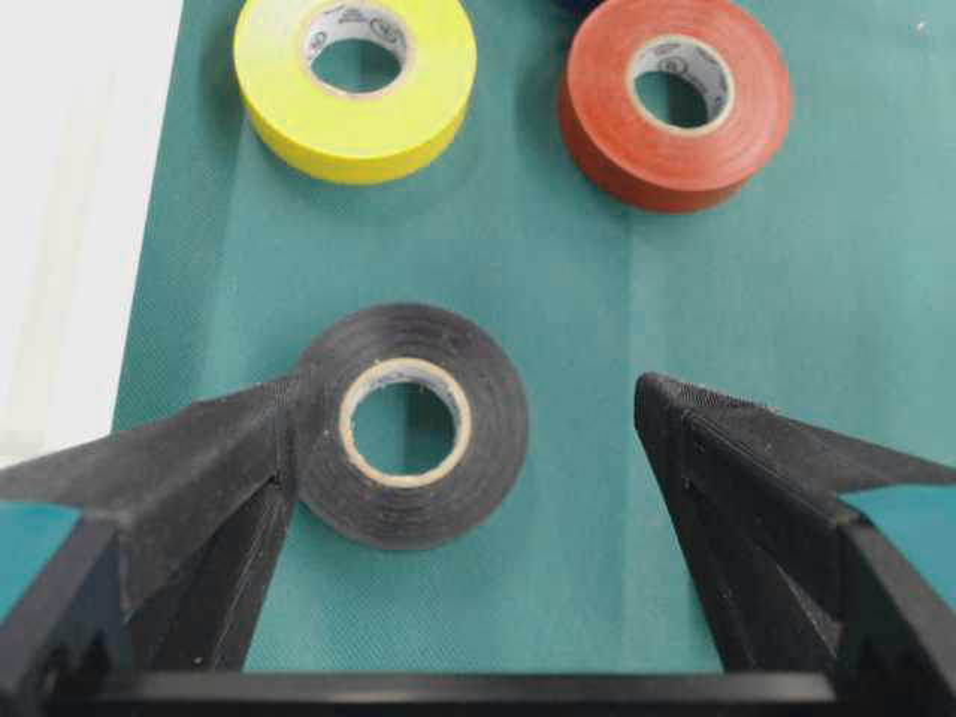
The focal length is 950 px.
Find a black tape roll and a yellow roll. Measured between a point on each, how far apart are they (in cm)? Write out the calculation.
Black tape roll: at (380, 347), depth ≈ 26.6 cm
Yellow roll: at (347, 138), depth ≈ 28.2 cm
Gap in the image plane ≈ 6.3 cm
Depth gap = 28.2 - 26.6 = 1.6 cm
Distance = √(gap in the image plane² + depth gap²) = √(6.3² + 1.6²) = 6.5 cm
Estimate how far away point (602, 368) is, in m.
0.290
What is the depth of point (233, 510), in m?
0.125
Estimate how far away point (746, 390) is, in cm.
29.4
